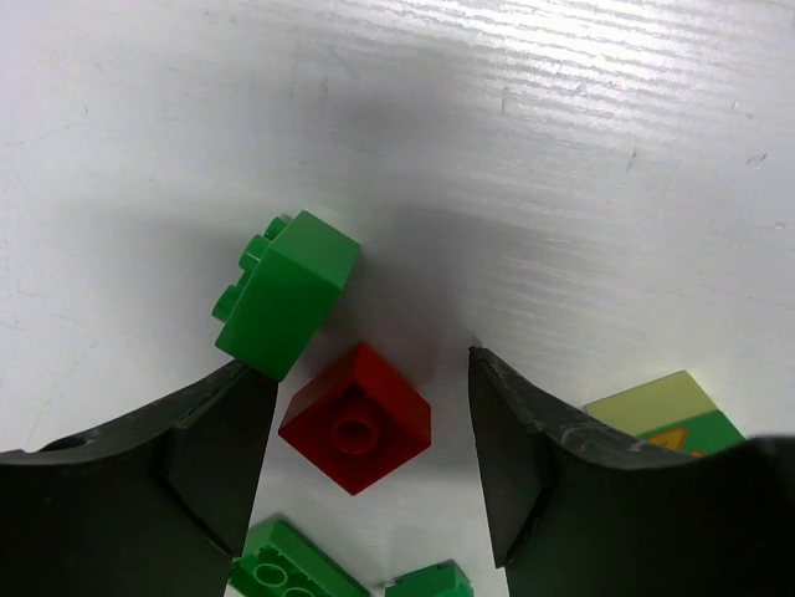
How wide is the red lego @ 360,422, for grasping purposes?
3.7cm
Length of the dark green lego @ 296,266 (longest side)?
4.2cm
I'd like to know which is nearer the camera: the dark green lego @ 296,266 or the red lego @ 360,422.
The dark green lego
